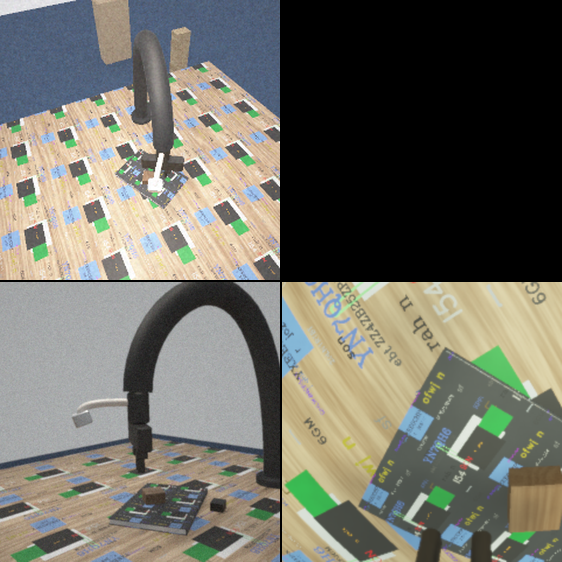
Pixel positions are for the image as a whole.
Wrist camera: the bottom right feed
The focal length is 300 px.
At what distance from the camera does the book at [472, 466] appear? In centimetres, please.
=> 20.1 cm
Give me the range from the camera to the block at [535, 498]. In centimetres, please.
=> 17.4 cm
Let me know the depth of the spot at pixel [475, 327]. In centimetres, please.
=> 17.3 cm
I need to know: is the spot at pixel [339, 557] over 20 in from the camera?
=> no
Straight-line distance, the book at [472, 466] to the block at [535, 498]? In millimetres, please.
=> 48 mm
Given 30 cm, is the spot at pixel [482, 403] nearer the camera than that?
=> yes
